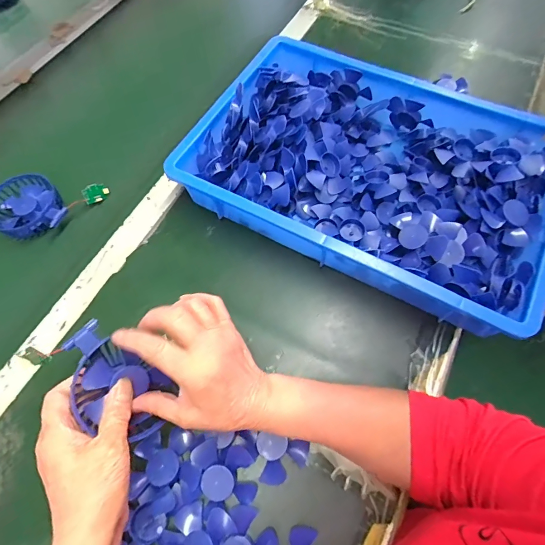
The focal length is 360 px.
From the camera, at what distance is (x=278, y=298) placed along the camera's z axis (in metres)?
0.450

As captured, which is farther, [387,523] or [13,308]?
[13,308]

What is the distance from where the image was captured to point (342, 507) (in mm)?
352

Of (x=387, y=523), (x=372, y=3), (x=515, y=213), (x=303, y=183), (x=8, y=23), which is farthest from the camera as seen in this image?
(x=8, y=23)

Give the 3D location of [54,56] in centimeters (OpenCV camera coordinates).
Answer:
(-38.6, -38.4, 64.1)

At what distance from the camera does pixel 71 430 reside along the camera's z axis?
0.288m

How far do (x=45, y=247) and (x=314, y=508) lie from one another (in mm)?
487

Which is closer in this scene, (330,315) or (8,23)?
(330,315)

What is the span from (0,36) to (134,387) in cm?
86.3

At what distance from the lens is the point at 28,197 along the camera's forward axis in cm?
50.1

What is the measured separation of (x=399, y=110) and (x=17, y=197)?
53.9cm

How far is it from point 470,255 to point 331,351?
0.192m

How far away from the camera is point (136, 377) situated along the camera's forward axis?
12.85 inches

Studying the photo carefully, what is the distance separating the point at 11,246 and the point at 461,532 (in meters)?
0.628

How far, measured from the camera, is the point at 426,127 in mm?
474

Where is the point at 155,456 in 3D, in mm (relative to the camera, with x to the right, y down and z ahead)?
(-114, 179, 366)

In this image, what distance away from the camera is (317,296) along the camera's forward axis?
0.437 meters

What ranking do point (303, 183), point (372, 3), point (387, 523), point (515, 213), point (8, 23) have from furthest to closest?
point (8, 23), point (372, 3), point (303, 183), point (515, 213), point (387, 523)

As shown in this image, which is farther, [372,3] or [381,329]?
[372,3]

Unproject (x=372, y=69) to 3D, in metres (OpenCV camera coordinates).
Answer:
(0.140, -0.285, 0.486)

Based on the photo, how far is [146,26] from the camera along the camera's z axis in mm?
712

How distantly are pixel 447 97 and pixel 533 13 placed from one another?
1.395 ft

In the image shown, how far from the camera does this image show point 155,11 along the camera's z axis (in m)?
0.734
